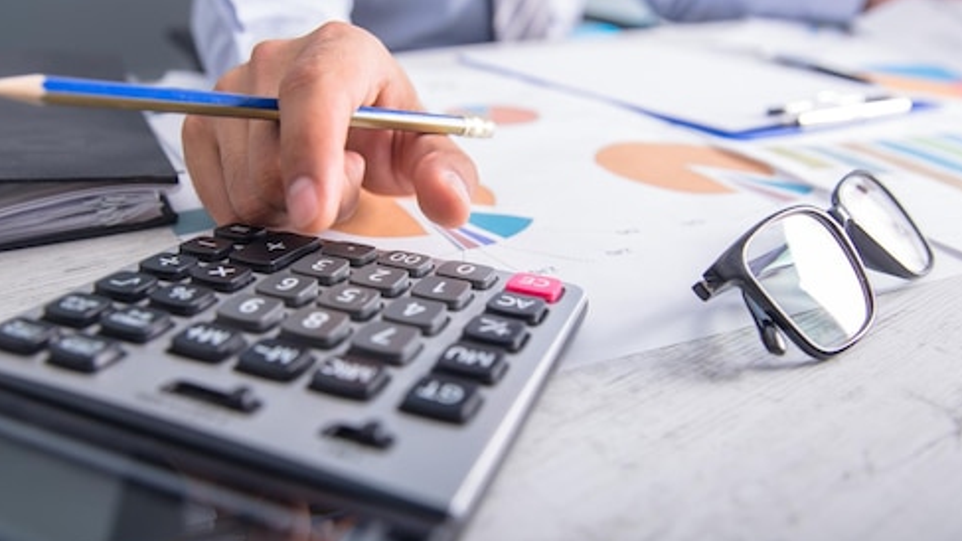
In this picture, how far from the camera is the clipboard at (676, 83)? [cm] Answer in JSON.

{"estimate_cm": 61.1}

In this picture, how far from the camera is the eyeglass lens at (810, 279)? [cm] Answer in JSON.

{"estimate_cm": 30.7}

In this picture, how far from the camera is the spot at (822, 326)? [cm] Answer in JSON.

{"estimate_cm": 29.1}

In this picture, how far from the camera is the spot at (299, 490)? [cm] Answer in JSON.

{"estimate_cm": 20.3}

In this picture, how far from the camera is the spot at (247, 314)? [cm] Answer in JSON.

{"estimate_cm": 25.5}

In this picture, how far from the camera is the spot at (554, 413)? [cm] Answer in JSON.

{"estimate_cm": 25.3}

